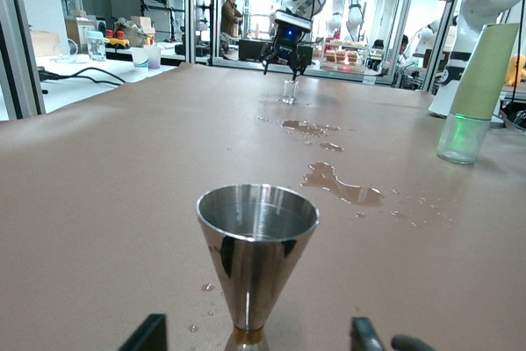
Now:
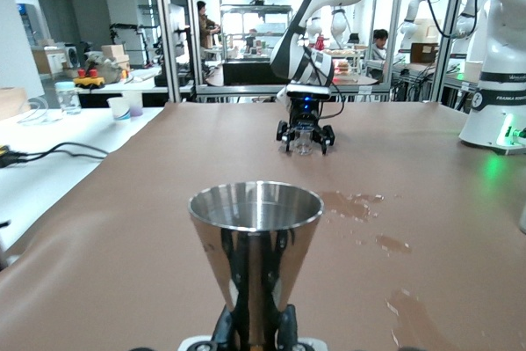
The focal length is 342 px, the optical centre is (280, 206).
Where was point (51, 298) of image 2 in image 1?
[72, 136]
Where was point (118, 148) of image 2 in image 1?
[134, 82]
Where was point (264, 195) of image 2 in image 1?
moved
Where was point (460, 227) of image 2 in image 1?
[391, 147]
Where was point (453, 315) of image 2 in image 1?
[354, 176]
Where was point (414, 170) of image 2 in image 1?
[377, 121]
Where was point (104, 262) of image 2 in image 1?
[112, 128]
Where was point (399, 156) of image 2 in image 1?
[369, 113]
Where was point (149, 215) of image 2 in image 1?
[151, 114]
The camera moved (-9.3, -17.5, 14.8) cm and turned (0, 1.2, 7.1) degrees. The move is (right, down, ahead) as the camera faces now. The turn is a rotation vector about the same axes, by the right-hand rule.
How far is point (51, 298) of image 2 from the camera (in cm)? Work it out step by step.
Same point in image 1: (72, 136)
Lens distortion: small
Corrected for the turn = (72, 136) rotated by (0, -1.2, -7.1) degrees = (55, 162)
Shift in y = 162 - 298 = -136 px
Pixels from centre = 162 - 206 = -44 px
Depth = (focal length · move down - pixels from centre · move ahead) / shift = (342 · (-17.5) - (-44) · 14.8) / (-136) = (-5985 - (-651.2)) / (-136) = -5333.8 / (-136) = 39.2 cm
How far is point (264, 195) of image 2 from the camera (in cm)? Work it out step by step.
Same point in image 1: it moved, so can't triangulate
Depth ≈ 13.8 cm
